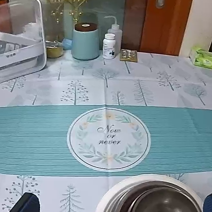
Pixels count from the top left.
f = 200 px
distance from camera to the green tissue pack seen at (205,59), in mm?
803
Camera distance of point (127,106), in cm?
56.2
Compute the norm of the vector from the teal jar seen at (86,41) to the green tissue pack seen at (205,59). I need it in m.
0.530
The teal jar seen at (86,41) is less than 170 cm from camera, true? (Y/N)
Y
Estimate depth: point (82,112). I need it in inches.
20.9
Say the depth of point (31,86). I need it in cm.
62.4
